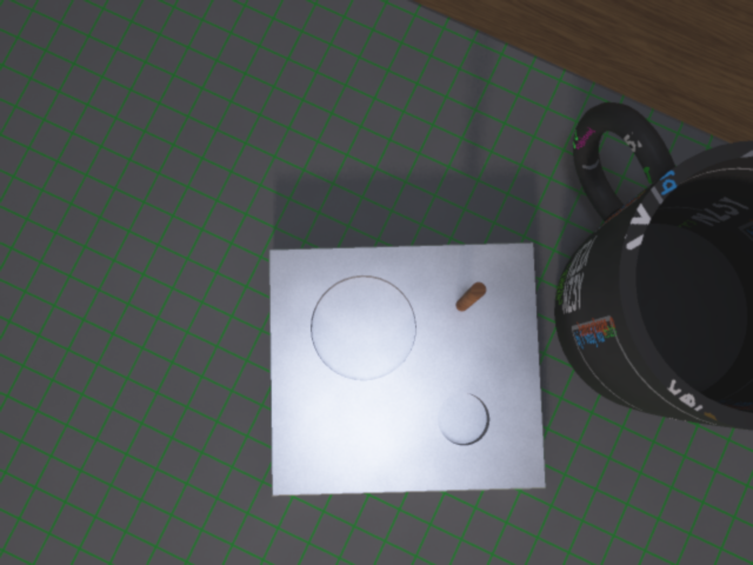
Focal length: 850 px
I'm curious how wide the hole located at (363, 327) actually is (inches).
1.7
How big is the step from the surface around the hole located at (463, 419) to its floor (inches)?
0.4
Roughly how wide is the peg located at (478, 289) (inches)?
0.2
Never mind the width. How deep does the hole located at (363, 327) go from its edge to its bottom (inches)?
0.3
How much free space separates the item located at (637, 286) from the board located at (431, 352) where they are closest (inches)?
0.4
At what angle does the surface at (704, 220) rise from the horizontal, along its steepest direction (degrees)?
88
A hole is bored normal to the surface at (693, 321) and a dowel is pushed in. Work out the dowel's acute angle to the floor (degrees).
90
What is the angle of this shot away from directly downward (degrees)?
7
